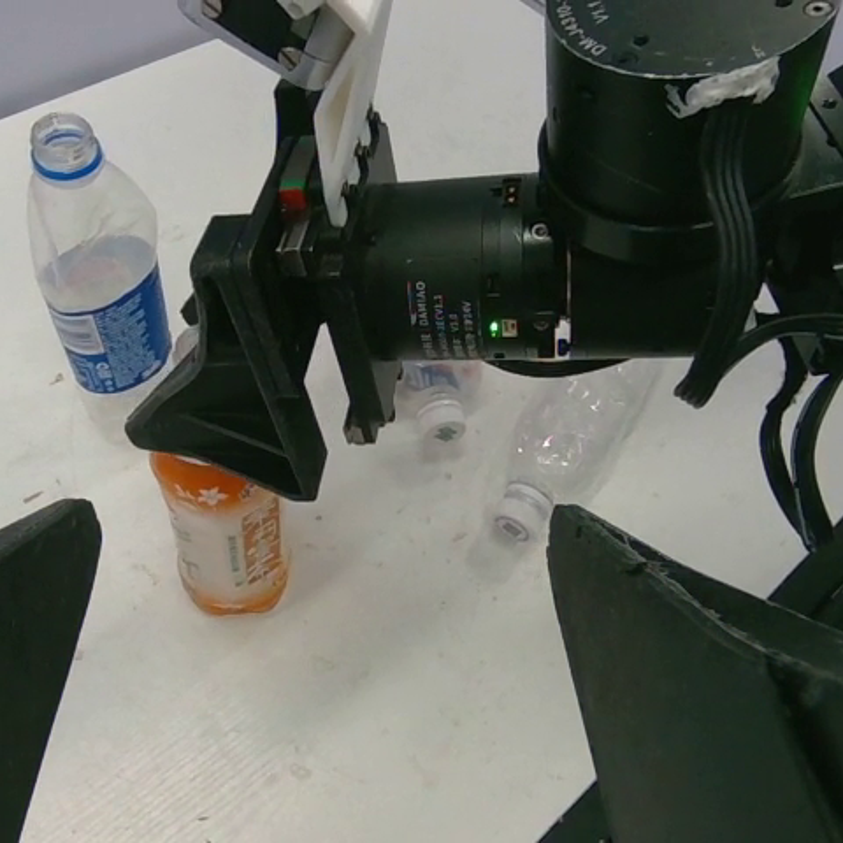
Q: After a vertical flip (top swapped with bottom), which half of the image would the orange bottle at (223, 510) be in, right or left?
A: left
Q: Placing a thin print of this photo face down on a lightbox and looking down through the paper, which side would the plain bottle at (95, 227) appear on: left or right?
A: right
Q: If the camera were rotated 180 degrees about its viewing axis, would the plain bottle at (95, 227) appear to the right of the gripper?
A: yes
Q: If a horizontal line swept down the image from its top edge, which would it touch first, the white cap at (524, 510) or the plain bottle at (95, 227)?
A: the plain bottle
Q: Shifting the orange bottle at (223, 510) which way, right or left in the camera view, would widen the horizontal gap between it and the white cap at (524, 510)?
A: left
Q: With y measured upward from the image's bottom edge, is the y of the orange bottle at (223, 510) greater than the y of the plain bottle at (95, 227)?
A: no
